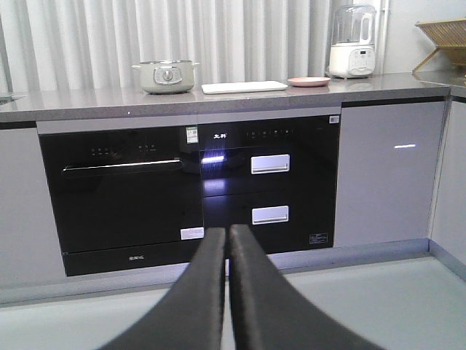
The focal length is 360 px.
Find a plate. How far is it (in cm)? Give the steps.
Pixel: (308, 82)
Opposite edges: (288, 82), (328, 82)
Apparent size = 328 - 288 = 40 px
Actual size ≈ 17.4 cm
Distance from the camera = focal length · actual size / apparent size = 360 · 17.4 / 40 = 156.6 cm
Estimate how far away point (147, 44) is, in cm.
188.2
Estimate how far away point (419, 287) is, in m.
1.523
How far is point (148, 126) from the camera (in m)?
1.361
